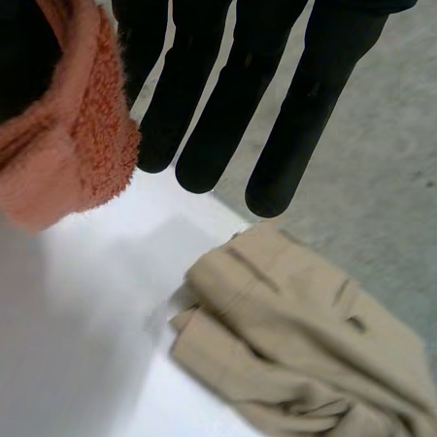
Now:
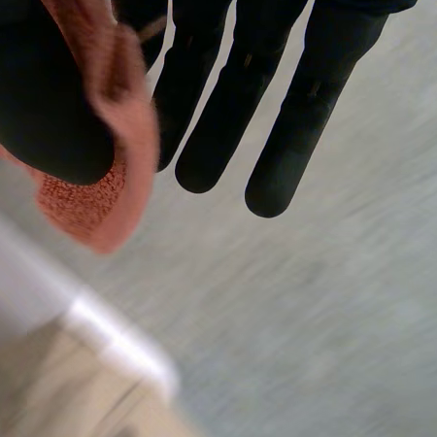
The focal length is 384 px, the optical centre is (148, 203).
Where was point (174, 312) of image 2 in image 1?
[332, 229]
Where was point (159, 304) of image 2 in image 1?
[316, 222]
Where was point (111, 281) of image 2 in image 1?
hidden
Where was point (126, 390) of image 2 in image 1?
[341, 284]
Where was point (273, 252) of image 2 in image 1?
out of view
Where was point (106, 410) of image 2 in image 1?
[333, 298]
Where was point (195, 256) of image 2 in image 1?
[356, 170]
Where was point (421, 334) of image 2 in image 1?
out of view
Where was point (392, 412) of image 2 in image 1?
out of view
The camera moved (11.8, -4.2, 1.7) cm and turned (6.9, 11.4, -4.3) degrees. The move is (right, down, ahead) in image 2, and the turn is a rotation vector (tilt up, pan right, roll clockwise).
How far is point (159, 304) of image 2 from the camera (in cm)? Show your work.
Same point in image 1: (316, 222)
Lens distortion: small
Without the rotation = (316, 222) rotated by (-6.9, -11.4, 4.3) degrees = (230, 276)
Shift in x = 230 - 159 = 71 px
Pixels from centre = 230 - 148 = 82 px
Depth = (focal length · move right - pixels from centre · move ahead) / shift = (384 · 11.8 - 82 · 1.7) / 71 = (4531.2 - 139.4) / 71 = 4391.8 / 71 = 61.9 cm
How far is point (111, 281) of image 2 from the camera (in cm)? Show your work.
Same point in image 1: hidden, so can't triangulate
Estimated depth ≈ 61.8 cm
